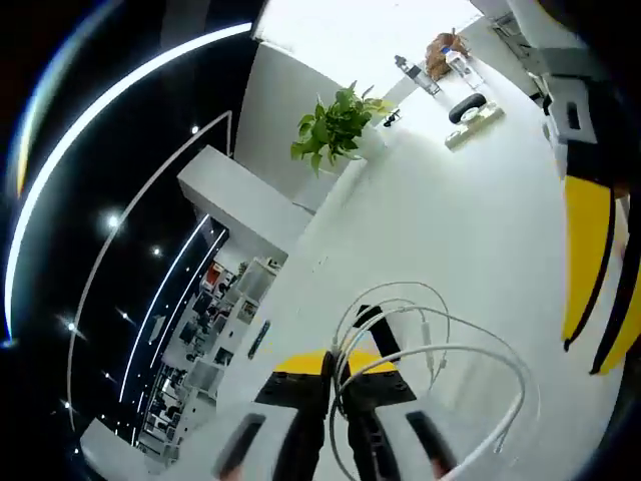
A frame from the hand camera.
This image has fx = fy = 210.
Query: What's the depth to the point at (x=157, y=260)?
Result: Maybe 3.276 metres.
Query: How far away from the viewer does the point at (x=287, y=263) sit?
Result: The depth is 1.048 metres.
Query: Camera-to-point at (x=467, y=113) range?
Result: Roughly 0.289 metres from the viewpoint.
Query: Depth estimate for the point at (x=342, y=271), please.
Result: It's 0.451 metres away.
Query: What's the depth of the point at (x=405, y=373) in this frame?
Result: 0.176 metres from the camera.
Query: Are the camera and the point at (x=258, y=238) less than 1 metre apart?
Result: Nope.
